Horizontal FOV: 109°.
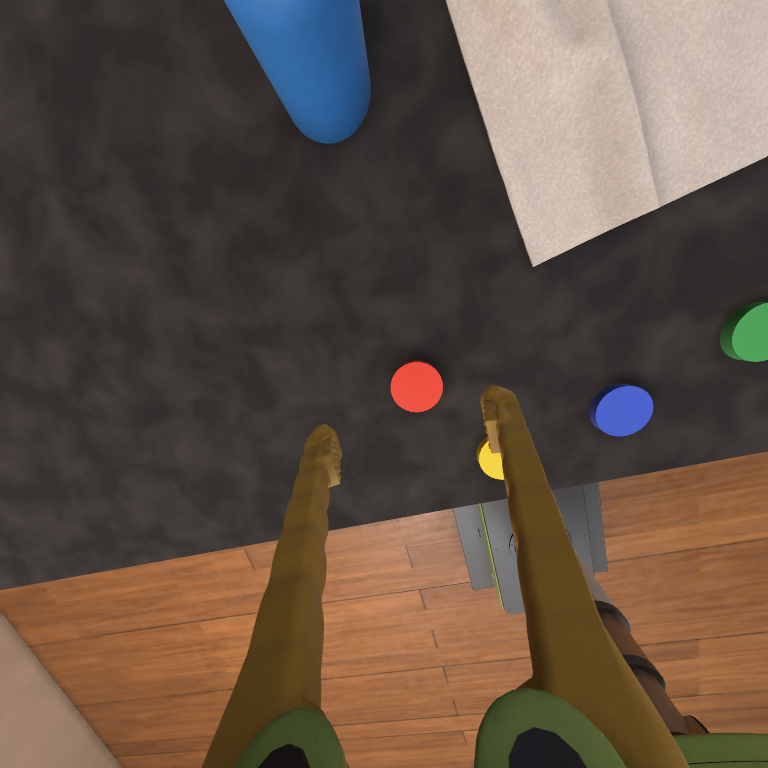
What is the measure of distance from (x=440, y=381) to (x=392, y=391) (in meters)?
0.041

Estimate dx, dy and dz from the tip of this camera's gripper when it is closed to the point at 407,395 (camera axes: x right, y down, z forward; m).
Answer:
(0.005, -0.015, 0.062)

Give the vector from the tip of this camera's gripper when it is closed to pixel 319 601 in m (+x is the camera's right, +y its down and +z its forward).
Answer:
(-0.033, 0.034, -0.097)

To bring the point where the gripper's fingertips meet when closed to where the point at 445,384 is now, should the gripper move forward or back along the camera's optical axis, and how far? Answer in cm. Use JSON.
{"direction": "forward", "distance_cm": 6.5}

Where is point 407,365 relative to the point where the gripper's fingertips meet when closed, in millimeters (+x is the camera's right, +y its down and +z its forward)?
(5, -41, 55)

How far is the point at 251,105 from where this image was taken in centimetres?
19.4

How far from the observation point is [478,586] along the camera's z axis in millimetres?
1070

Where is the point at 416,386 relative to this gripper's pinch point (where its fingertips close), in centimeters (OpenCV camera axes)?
(1.2, -2.3, 5.9)

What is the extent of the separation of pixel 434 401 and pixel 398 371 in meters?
0.040

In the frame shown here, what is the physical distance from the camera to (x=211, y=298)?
0.757ft

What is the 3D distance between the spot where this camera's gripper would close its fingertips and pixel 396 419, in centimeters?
7.7

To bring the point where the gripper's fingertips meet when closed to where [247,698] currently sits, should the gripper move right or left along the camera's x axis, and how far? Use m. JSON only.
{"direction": "left", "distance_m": 0.040}

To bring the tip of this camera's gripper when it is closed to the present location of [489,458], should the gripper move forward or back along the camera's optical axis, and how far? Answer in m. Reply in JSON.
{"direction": "forward", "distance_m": 0.072}

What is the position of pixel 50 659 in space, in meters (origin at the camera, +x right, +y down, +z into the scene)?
(-1.973, 1.630, 1.608)

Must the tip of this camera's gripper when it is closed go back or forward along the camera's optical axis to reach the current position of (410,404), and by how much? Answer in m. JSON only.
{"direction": "forward", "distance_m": 0.064}

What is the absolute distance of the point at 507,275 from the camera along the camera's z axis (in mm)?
211

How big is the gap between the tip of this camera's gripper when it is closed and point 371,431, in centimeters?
8.7

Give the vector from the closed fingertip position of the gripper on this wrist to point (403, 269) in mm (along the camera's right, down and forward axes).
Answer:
(0, -116, 44)

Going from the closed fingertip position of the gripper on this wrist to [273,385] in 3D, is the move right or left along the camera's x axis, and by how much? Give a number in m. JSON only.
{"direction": "left", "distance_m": 0.115}

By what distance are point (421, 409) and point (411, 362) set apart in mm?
42
